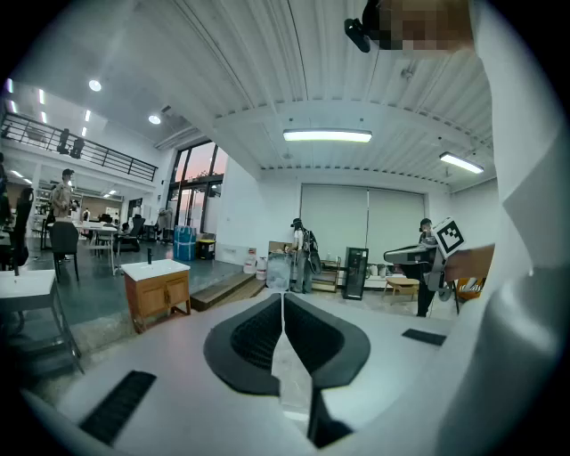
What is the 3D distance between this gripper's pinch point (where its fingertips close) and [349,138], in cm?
208.7

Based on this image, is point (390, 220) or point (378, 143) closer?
point (378, 143)

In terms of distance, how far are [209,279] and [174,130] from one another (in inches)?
262.46

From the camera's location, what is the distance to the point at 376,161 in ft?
7.95

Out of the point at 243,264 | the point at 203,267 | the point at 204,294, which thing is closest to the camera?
the point at 204,294

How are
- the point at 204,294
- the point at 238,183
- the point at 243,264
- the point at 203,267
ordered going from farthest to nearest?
1. the point at 238,183
2. the point at 243,264
3. the point at 203,267
4. the point at 204,294

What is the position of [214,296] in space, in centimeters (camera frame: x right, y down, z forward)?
(-102.6, 101.3, 176.7)

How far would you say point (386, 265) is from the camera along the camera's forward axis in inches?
108.15

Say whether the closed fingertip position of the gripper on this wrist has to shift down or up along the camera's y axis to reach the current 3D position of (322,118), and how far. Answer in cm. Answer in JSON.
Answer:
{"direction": "up", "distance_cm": 163.0}

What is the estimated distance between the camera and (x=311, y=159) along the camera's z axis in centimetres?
281.6

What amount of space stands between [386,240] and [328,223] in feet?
5.24

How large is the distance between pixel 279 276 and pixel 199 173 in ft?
16.15

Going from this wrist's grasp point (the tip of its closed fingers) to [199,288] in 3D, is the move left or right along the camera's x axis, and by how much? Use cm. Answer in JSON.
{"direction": "left", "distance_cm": 132.3}

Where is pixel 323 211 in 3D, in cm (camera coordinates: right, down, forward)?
(105.4, -44.4, 334.6)

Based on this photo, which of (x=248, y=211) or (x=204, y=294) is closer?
(x=204, y=294)

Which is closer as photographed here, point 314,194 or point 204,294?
point 204,294

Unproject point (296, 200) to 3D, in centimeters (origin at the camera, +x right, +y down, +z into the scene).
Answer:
(34.3, -71.4, 336.8)

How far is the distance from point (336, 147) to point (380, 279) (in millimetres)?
3133

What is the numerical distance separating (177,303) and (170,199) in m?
5.78

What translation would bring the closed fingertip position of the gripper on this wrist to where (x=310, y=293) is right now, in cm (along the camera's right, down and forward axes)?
(58.4, 133.3, 256.8)

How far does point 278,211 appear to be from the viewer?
3437 millimetres

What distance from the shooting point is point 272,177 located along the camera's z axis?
3.51 metres

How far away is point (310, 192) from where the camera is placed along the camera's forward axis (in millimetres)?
3460

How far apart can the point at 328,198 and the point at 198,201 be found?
4.46 meters

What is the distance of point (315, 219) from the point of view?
11.048 feet

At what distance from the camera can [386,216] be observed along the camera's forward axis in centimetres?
297.9

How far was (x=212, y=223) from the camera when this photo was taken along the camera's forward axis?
4250mm
